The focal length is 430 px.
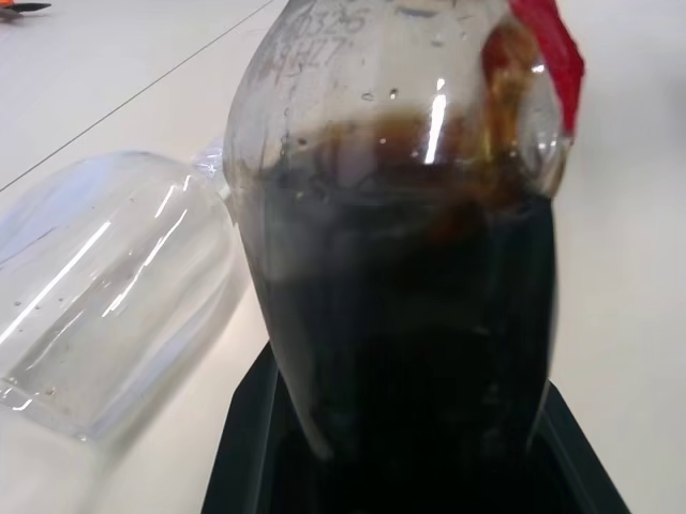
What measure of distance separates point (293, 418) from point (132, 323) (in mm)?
115

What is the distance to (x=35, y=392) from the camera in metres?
0.141

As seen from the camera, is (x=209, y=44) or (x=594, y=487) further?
(x=209, y=44)

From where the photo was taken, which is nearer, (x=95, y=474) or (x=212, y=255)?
(x=95, y=474)

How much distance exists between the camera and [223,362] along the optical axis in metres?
0.149

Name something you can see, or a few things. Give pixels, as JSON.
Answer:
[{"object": "wine glass", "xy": [102, 283]}]

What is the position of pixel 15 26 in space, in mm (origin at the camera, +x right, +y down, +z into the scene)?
(-348, -251, 442)

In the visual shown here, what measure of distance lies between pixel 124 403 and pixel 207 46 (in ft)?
1.076

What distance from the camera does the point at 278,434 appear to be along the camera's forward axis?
2.43 inches

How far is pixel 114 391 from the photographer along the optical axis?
0.466 ft

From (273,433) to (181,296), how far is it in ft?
0.383

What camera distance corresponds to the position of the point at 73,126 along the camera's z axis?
10.94 inches

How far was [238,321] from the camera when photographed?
16.0 centimetres

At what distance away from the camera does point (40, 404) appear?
0.140 metres

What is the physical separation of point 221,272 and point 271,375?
0.110 meters

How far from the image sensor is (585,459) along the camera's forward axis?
0.061m

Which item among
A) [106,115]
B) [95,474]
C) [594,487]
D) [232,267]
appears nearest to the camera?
[594,487]

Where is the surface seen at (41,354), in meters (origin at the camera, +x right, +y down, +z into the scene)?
(-0.106, 0.033, 0.146)
